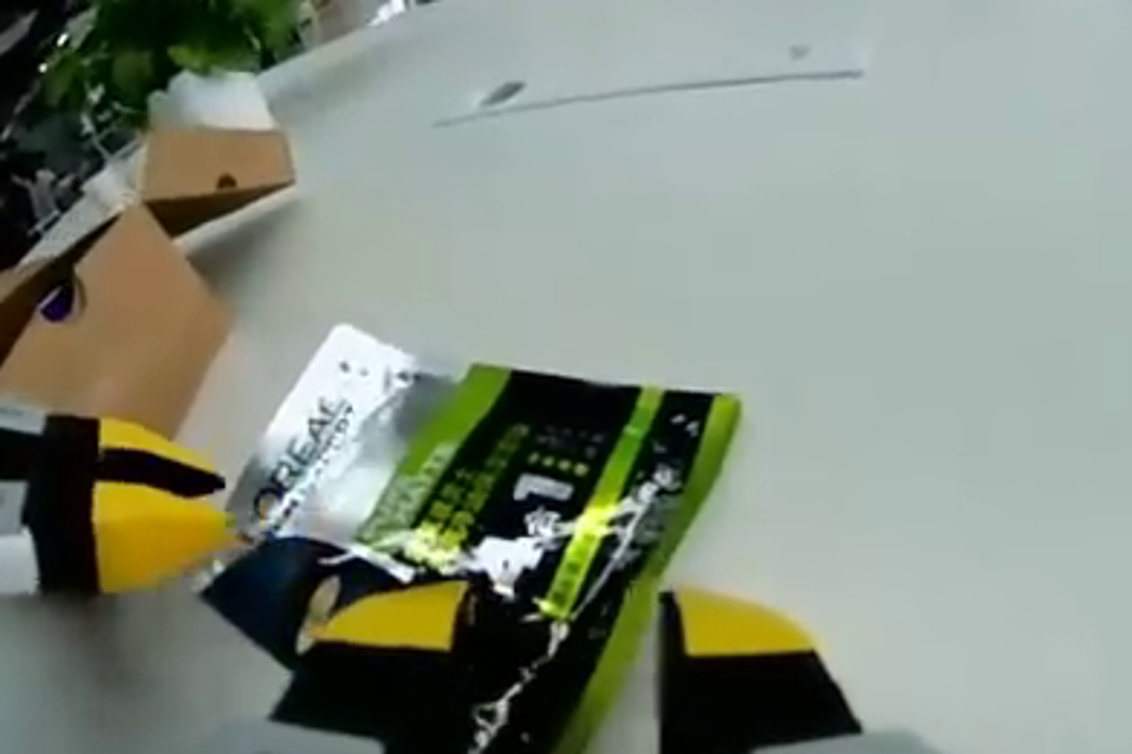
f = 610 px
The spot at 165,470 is 3.5 centimetres above the work surface.
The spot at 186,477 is 2.7 centimetres above the work surface.
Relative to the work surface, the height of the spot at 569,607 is 0.0 centimetres.
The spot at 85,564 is 5.5 centimetres above the work surface.
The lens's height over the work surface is 13.5 centimetres.
